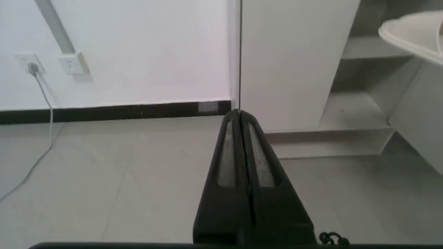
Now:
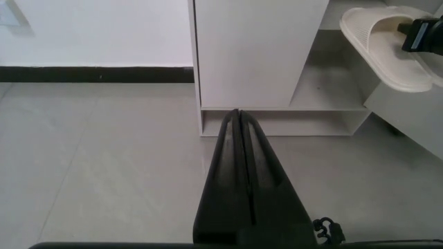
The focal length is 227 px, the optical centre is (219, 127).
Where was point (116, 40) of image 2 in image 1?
[159, 81]
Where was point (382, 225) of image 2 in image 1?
[429, 239]
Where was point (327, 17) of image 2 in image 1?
[347, 47]
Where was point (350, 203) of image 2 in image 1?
[391, 217]
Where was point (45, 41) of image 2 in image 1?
[100, 84]
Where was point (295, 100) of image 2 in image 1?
[323, 121]
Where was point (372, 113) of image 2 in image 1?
[395, 133]
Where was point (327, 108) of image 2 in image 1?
[354, 128]
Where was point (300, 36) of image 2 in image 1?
[327, 64]
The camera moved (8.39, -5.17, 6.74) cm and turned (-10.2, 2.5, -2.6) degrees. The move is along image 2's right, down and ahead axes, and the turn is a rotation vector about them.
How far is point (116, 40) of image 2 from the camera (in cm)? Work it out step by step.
Match in image 1: (159, 81)
Lens distortion: small
With the camera's turn undone = (159, 81) rotated by (10.2, -2.5, 2.6) degrees = (148, 33)
Disparity in x = 148 - 116 = 32 px
Pixels from centre = 148 - 219 = -71 px
Depth = (focal length * move right - pixels from centre * move ahead) / disparity = (227 * 8.39 - (-71) * 6.74) / 32 = (1904.53 - (-478.54)) / 32 = 2383.07 / 32 = 74.5 cm
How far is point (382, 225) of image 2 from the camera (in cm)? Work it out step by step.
Match in image 1: (429, 239)
Lens distortion: small
With the camera's turn undone = (429, 239) rotated by (10.2, -2.5, 2.6) degrees = (394, 197)
Disparity in y = 197 - 225 = -28 px
Pixels from centre = 197 - 127 = 70 px
Depth = (focal length * move down - pixels from centre * move ahead) / disparity = (227 * (-5.17) - 70 * 6.74) / (-28) = (-1173.59 - 471.8) / (-28) = -1645.39 / (-28) = 58.8 cm
